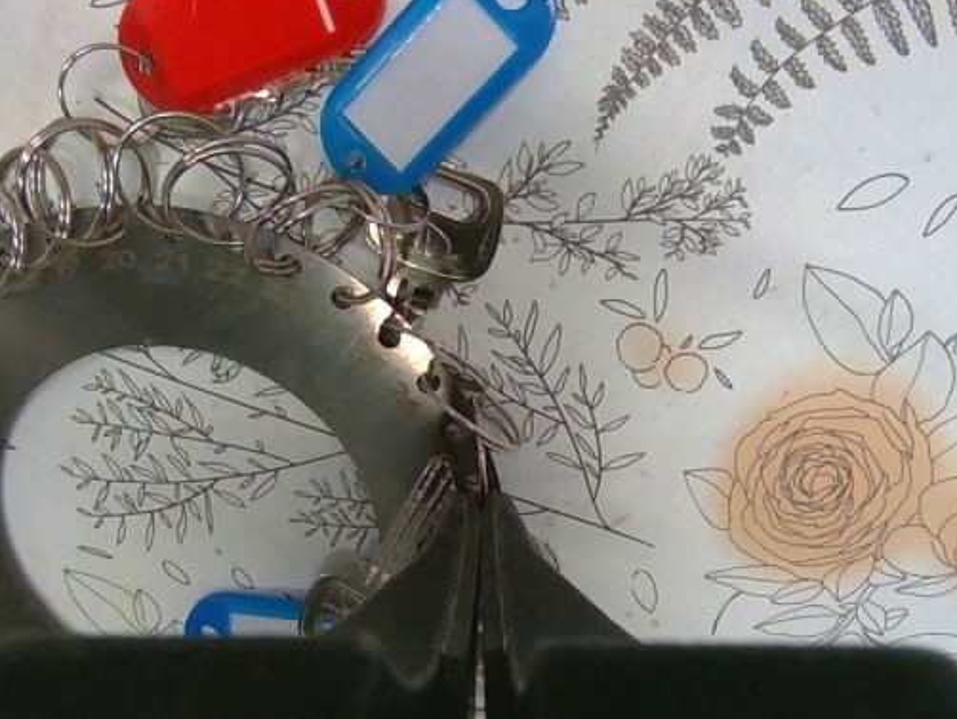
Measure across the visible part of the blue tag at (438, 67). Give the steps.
Actual size: about 2.2 cm
Opposite edges: (391, 23), (487, 113)
Size in pixels = sqrt((487 - 391)^2 + (113 - 23)^2) = 132 px
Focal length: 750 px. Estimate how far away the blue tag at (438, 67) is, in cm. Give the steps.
Distance = focal length * actual size / size in pixels = 750 * 2.2 / 132 = 12.5 cm
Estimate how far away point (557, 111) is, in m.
0.133
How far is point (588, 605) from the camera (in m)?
0.090
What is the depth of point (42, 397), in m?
0.158
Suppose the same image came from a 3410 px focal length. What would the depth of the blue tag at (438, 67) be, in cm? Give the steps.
Distance = focal length * actual size / size in pixels = 3410 * 2.2 / 132 = 56.8 cm
